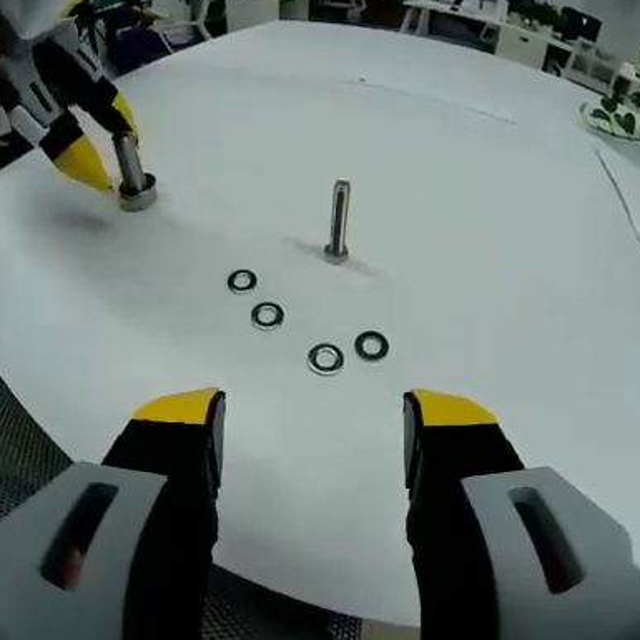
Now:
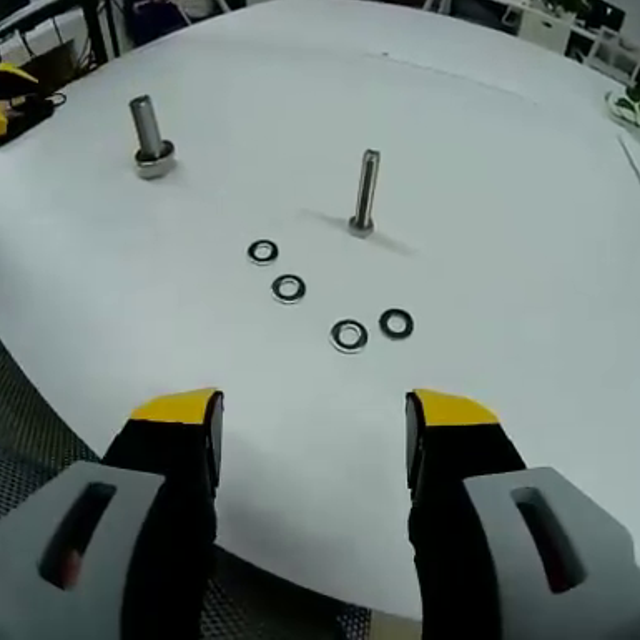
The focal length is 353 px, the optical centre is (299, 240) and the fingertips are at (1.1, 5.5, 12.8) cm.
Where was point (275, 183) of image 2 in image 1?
[253, 213]
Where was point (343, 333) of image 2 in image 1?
[319, 356]
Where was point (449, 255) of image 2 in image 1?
[423, 277]
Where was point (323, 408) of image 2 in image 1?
[304, 427]
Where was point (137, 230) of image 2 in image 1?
[121, 261]
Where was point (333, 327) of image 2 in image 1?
[310, 351]
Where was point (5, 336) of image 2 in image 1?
out of view
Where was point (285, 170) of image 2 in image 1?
[263, 200]
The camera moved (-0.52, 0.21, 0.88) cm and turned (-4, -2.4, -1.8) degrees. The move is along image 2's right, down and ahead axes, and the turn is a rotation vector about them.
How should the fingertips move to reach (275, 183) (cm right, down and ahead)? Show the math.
Match in image 1: (253, 213)
Lens distortion: small
Corrected for the turn = (253, 213) rotated by (4, 2.4, 1.8) degrees = (269, 187)
Parallax in x = 269 − 275 = -6 px, too small to triangulate
Depth ≈ 26.7 cm
Right of the camera = (x − centre x) × depth ÷ focal length = (275 − 299) × 26.7 ÷ 353 = -1.8 cm
Down from the camera = (y − centre y) × depth ÷ focal length = (183 − 240) × 26.7 ÷ 353 = -4.3 cm
From the fingertips = (right, down, depth) − fingertips = (-1.8, -4.3, 26.7) − (1.1, 5.5, 12.8) = (-2.9, -9.8, 13.9) cm
Would the fingertips close on that exact spot? no
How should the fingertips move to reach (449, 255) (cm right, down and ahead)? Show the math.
Match in image 1: (423, 277)
Lens distortion: too large to triangulate
Depth ≈ 21.6 cm
Right of the camera ≈ 9.8 cm
Down from the camera ≈ 0.9 cm
From the fingertips = (right, down, depth) − fingertips = (9.8, 0.9, 21.6) − (1.1, 5.5, 12.8) = (8.7, -4.6, 8.8) cm
Would the fingertips close on that exact spot? no
